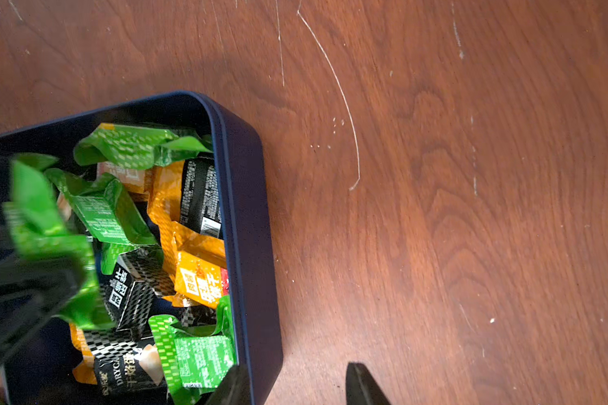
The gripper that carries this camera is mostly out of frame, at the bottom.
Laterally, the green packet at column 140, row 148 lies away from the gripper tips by 10 cm left.
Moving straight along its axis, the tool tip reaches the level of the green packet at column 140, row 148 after 11 cm.
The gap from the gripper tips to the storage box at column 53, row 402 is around 23 cm.
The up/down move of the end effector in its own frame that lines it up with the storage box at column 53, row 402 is 11 cm down.
